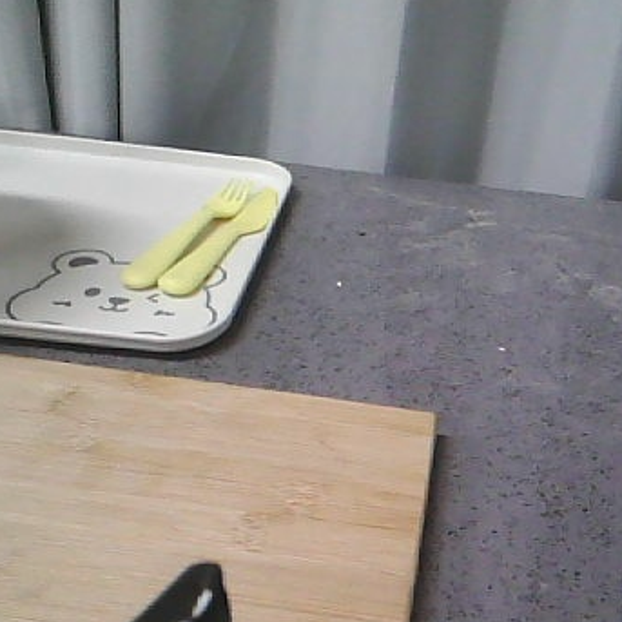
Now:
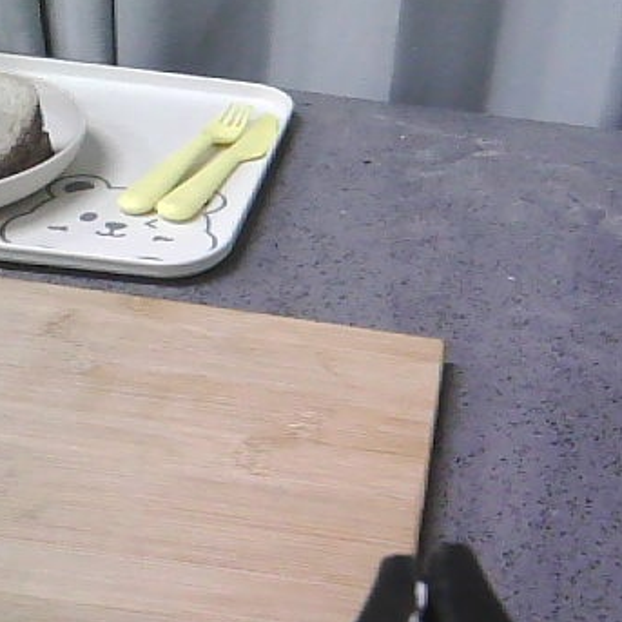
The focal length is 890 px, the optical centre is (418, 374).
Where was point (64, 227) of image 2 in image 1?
[68, 302]
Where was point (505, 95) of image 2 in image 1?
[496, 166]
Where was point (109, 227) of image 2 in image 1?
[112, 302]
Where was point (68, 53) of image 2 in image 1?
[73, 127]
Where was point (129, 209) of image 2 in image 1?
[132, 284]
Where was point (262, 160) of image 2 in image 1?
[261, 233]
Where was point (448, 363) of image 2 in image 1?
[440, 435]
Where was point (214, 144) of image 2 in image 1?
[215, 218]
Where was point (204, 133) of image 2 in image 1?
[205, 207]
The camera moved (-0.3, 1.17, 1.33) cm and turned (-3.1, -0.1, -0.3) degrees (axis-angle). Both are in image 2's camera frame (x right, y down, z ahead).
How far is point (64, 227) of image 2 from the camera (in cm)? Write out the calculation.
In image 1: (68, 302)
Lens distortion: small
With the camera's turn undone = (68, 302) rotated by (3.1, 0.1, 0.3) degrees = (68, 251)
Shift in y = 251 − 227 = 24 px
Pixels from centre = 251 − 374 = -123 px
Depth = (focal length × move down − pixels from centre × move ahead) ÷ shift = (890 × 1.17 − (-123) × 1.33) ÷ 24 = (1041.3 − (-163.59)) ÷ 24 = 1204.89 ÷ 24 = 50.2 cm
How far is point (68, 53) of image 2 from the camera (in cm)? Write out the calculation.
In image 1: (73, 127)
Lens distortion: small
With the camera's turn undone = (73, 127) rotated by (3.1, 0.1, 0.3) degrees = (70, 73)
Shift in y = 73 − 53 = 20 px
Pixels from centre = 73 − 374 = -301 px
Depth = (focal length × move down − pixels from centre × move ahead) ÷ shift = (890 × 1.17 − (-301) × 1.33) ÷ 20 = (1041.3 − (-400.33)) ÷ 20 = 1441.63 ÷ 20 = 72.1 cm
